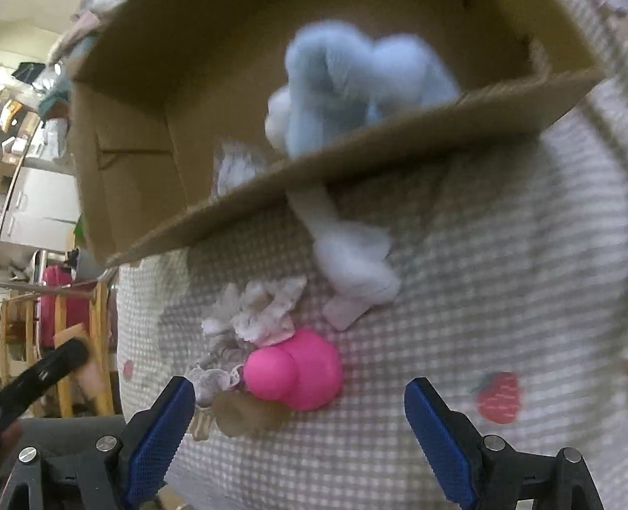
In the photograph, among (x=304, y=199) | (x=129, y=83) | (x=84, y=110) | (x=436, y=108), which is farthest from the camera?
(x=129, y=83)

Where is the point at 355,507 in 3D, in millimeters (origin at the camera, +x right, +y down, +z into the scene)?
(23, 126, 113)

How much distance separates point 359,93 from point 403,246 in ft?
0.230

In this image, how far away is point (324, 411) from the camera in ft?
0.469

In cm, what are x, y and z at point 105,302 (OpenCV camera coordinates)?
(-104.0, 20.0, 124.6)

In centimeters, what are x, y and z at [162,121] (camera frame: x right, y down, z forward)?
(-13.9, -13.2, 24.3)

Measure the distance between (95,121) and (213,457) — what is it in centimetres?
27.4

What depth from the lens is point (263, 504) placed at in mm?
133

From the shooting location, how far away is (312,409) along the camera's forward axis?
0.134m

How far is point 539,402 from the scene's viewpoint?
0.088 meters

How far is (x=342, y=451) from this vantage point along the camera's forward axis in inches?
5.13

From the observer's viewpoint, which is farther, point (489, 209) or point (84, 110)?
point (84, 110)

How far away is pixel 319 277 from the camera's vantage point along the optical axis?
15.8 cm

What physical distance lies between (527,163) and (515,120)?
0.104ft

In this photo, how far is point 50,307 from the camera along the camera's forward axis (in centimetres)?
130.1

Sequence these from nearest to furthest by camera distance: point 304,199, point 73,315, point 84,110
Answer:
point 304,199, point 84,110, point 73,315

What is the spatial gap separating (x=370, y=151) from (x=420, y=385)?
0.085 m

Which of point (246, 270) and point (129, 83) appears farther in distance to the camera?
point (129, 83)

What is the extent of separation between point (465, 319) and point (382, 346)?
41 millimetres

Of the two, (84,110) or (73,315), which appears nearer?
(84,110)

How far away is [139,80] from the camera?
0.716ft

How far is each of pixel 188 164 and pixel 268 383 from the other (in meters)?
0.201

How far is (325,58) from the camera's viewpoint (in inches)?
3.63
